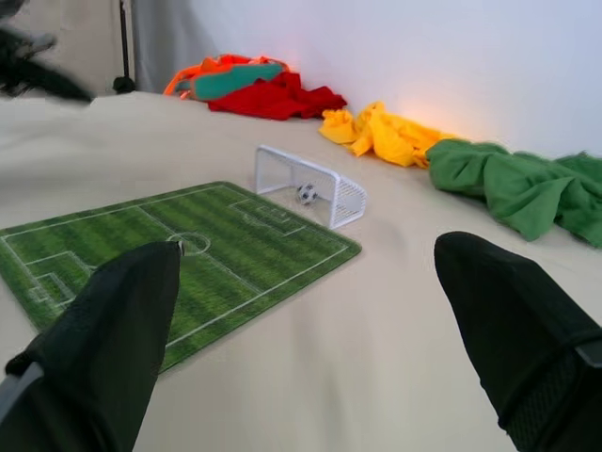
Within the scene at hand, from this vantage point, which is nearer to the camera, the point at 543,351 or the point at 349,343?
the point at 543,351

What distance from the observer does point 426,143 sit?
0.640m

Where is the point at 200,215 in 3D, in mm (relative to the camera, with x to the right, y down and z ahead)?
(-89, -7, 348)

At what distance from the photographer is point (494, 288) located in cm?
7.5

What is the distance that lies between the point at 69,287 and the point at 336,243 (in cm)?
20.5

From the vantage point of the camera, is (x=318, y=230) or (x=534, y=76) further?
(x=534, y=76)

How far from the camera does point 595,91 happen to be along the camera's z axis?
58.3 cm

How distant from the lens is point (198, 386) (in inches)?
7.10

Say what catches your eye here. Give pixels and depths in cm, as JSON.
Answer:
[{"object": "ball", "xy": [306, 195], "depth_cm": 41.8}]

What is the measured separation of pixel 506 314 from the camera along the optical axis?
0.071m

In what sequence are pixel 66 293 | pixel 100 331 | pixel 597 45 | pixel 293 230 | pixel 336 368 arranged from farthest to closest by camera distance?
1. pixel 597 45
2. pixel 293 230
3. pixel 66 293
4. pixel 336 368
5. pixel 100 331

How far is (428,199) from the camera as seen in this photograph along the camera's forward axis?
18.34 inches

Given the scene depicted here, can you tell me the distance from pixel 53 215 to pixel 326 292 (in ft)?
0.803

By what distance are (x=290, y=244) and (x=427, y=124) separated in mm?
599

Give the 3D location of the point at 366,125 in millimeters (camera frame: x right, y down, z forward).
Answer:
(121, -165, 632)

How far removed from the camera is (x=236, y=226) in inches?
13.24

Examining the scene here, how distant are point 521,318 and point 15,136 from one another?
2.006ft

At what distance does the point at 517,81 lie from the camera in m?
0.653
